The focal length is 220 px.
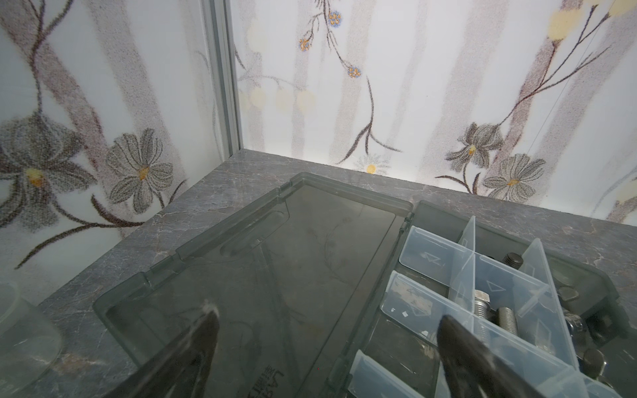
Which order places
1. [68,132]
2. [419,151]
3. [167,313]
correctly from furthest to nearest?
[419,151] → [68,132] → [167,313]

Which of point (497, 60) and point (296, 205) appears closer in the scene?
point (296, 205)

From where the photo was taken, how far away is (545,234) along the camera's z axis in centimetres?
36.3

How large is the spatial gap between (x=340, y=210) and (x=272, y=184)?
13.2 cm

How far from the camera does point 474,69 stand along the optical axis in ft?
1.256

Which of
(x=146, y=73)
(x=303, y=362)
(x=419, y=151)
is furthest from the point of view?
(x=419, y=151)

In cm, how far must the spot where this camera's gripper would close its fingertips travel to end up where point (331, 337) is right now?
12.2

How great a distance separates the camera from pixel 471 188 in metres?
0.476

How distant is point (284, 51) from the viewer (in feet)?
1.358

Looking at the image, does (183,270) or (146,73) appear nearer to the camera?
(183,270)

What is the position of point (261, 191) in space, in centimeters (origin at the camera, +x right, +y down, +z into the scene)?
(-10.7, -0.8, 37.1)

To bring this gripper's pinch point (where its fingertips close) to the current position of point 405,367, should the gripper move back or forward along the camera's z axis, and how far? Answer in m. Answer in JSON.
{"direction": "forward", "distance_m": 0.091}

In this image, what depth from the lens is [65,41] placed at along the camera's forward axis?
21.9cm

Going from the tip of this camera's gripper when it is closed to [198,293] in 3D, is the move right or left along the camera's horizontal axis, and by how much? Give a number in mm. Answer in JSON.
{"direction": "left", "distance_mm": 124}

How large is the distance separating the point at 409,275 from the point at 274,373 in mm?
169

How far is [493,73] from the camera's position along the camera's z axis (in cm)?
38.1

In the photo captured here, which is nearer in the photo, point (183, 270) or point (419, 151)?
point (183, 270)

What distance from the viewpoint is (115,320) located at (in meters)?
0.188

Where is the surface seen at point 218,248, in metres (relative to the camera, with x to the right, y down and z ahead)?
(-0.126, 0.057, 0.261)

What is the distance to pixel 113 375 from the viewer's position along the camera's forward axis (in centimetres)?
16.3

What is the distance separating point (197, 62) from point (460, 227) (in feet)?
1.573

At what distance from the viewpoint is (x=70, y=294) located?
207 mm

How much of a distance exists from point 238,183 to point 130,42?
211mm

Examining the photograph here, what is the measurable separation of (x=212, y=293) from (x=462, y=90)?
48.2 centimetres

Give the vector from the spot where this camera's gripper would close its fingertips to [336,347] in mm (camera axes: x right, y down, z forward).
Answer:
(10, 70, 96)

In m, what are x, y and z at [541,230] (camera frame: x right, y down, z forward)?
(0.359, 0.053, 0.370)

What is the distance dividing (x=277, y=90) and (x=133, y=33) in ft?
0.737
